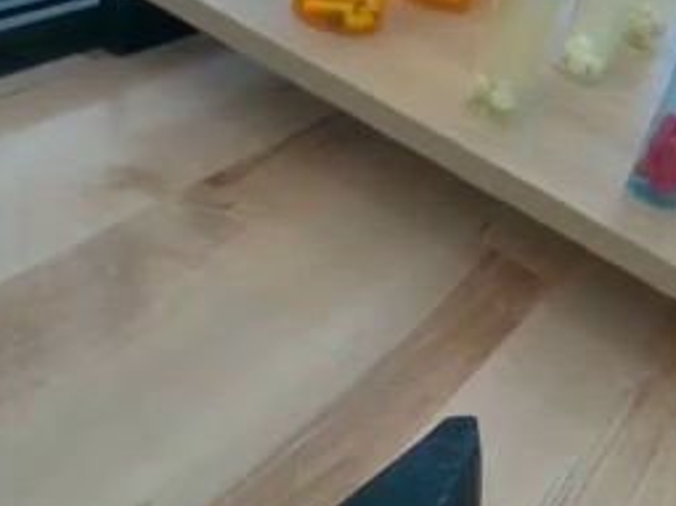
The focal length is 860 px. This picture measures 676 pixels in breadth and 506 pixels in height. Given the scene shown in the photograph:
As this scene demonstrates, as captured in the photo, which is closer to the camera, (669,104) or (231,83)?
(669,104)

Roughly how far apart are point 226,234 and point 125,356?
65 millimetres

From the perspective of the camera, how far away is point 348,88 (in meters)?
0.32

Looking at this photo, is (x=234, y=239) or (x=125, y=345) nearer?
(x=125, y=345)

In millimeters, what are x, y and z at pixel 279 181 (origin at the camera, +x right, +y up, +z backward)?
(-20, 27, -338)

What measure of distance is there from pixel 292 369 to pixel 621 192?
134mm

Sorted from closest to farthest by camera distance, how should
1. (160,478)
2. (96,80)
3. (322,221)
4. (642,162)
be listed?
(160,478) → (642,162) → (322,221) → (96,80)

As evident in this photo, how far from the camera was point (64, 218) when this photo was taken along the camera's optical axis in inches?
11.96

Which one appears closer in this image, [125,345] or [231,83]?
[125,345]

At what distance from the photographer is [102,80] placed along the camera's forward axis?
0.37 meters

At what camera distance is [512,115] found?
0.33 metres

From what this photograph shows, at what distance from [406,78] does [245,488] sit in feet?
0.56

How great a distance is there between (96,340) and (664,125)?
195mm

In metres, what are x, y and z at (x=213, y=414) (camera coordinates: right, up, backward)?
(-0.034, -0.046, -0.251)

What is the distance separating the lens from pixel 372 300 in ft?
0.97

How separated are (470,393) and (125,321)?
0.11 metres

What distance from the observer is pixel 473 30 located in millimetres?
377

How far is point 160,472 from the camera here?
0.23 m

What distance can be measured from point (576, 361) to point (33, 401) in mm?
168

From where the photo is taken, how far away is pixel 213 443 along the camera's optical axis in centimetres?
24.3

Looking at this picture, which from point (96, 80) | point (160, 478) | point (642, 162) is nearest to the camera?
point (160, 478)

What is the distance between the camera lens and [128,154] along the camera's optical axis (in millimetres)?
336

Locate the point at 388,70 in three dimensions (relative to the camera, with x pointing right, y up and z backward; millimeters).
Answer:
(20, 70, -335)
